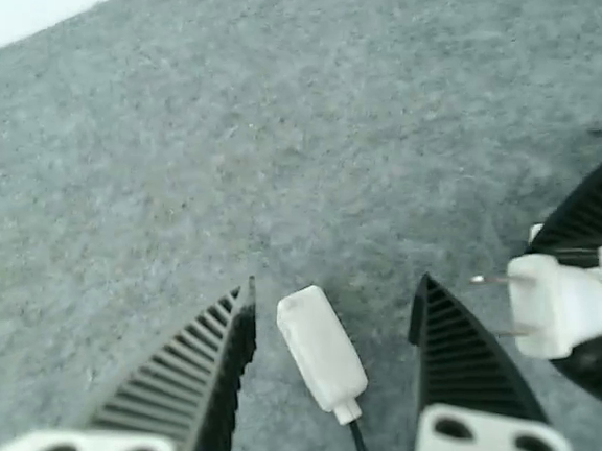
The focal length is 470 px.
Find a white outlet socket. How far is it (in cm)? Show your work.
Pixel: (319, 355)
Endpoints: (309, 389), (361, 362)
Size in the image = √((361 - 309)² + (389 - 362)²) = 59 px
Actual size ≈ 2.5 cm
Depth = focal length × actual size / size in the image = 470 × 2.5 / 59 = 19.9 cm
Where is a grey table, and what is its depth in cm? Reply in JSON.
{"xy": [294, 120], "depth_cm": 28.6}
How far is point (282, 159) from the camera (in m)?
0.28
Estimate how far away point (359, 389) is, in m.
0.19
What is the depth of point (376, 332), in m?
0.22
